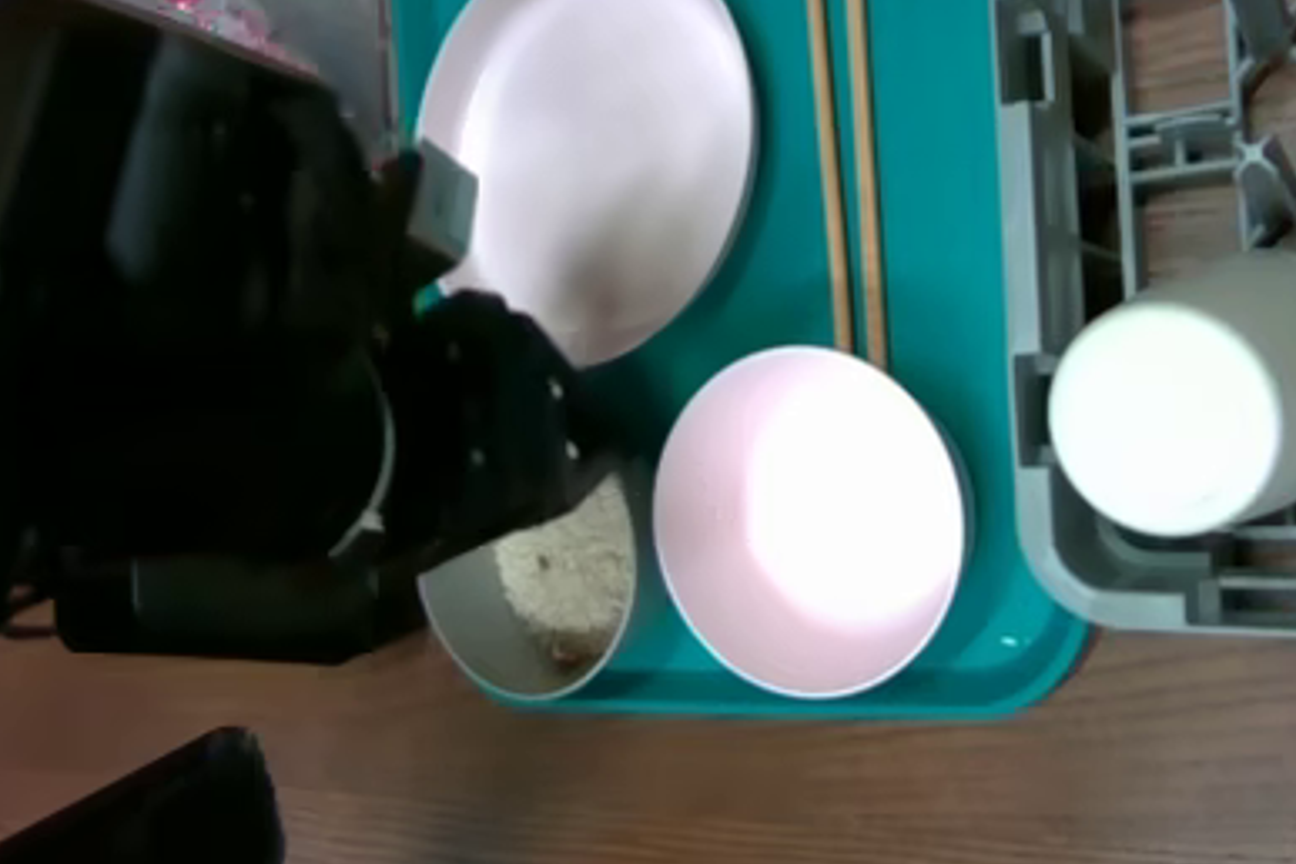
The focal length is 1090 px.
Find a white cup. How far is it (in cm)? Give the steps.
Pixel: (1203, 400)
Opposite edges: (1170, 284), (1269, 515)
Apparent size = sqrt((1269 - 1170)^2 + (515 - 284)^2) = 251 px
Physical size ≈ 5.9 cm
Distance from the camera = focal length * physical size / apparent size = 1090 * 5.9 / 251 = 25.6 cm
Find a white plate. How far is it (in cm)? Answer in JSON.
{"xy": [584, 132], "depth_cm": 47.4}
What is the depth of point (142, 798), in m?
0.078
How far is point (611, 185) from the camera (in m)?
0.467
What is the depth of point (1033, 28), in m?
0.289
